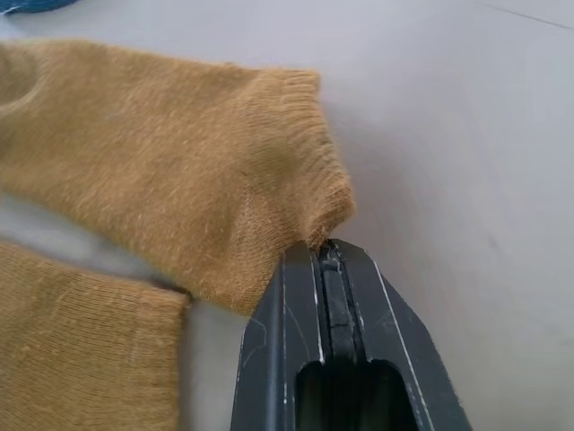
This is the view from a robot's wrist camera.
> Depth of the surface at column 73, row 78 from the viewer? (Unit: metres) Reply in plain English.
The z-distance from the camera to the surface at column 73, row 78 is 0.136 metres.
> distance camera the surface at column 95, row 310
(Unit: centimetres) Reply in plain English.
In this image, the depth of the surface at column 95, row 310 is roughly 10.1 centimetres.
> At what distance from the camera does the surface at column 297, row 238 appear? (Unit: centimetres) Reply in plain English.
Relative to the camera, the surface at column 297, row 238 sits at a depth of 9.5 centimetres.
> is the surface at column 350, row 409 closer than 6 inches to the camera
Yes
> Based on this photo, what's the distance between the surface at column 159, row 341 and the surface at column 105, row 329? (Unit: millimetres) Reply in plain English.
Going straight from the surface at column 159, row 341 to the surface at column 105, row 329 covers 17 millimetres.
